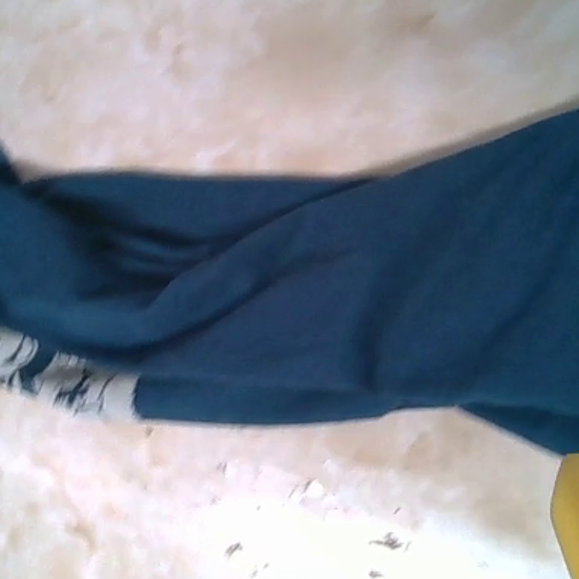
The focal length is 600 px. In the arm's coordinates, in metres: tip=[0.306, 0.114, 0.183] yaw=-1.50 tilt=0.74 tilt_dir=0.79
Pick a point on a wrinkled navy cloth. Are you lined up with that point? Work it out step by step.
Wrinkled navy cloth: at (544, 280)
Where the gripper would land, going straight down: (463, 385)
Offset right in the picture ≈ 0.028 m
Offset up in the picture ≈ 0.037 m
Picture right, in the arm's axes = (cos(yaw), sin(yaw)) = (cos(-1.50), sin(-1.50)) = (0.071, -0.997)
Picture up, in the arm's axes = (-sin(yaw), cos(yaw)) = (0.997, 0.071)
Move = offset right × picture right + offset up × picture up = 0.028 × (0.071, -0.997) + 0.037 × (0.997, 0.071) = (0.039, -0.025) m
Target = tip + move = (0.306, 0.114) + (0.039, -0.025) = (0.345, 0.089) m
Distance to move = √(0.039² + (-0.025)²) = 0.046 m
Lined up (within 0.02 m)? 0.046 ≥ 0.02, so no
